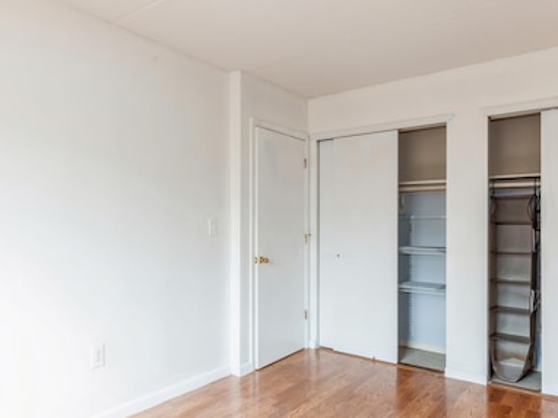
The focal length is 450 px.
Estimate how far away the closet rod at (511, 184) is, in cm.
338.8
